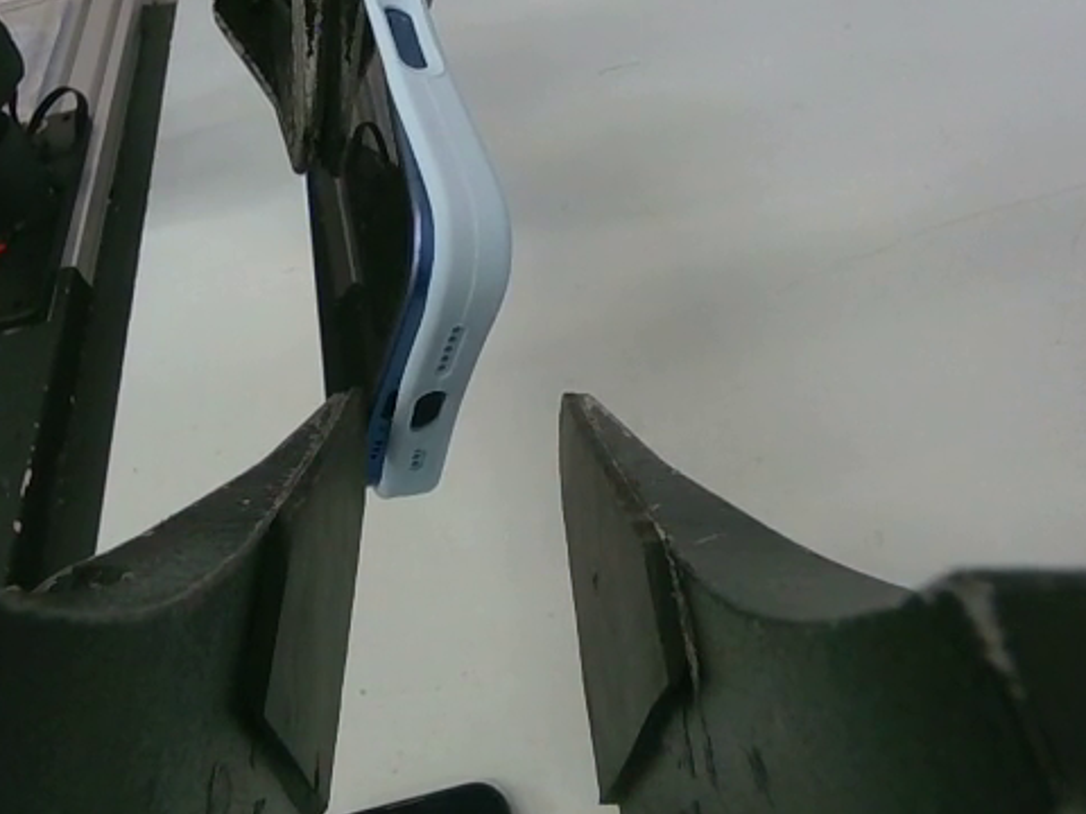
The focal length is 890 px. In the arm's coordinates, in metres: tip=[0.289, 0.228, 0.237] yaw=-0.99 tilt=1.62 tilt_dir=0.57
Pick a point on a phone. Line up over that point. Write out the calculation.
Phone: at (455, 286)
Where the gripper would land: (462, 408)
Error right in the picture ~ 0.002 m
Error up in the picture ~ 0.002 m
Picture right, in the arm's axes = (cos(yaw), sin(yaw)) = (cos(-0.99), sin(-0.99)) = (0.549, -0.836)
Picture up, in the arm's axes = (-sin(yaw), cos(yaw)) = (0.836, 0.549)
Move = error right * picture right + error up * picture up = 0.002 * (0.549, -0.836) + 0.002 * (0.836, 0.549) = (0.003, -0.001) m
Target = tip + move = (0.289, 0.228) + (0.003, -0.001) = (0.292, 0.227) m
Length of the move = sqrt(0.003**2 + (-0.001)**2) = 0.003 m
Already lined up (within 0.02 m)? 0.003 < 0.02, so yes
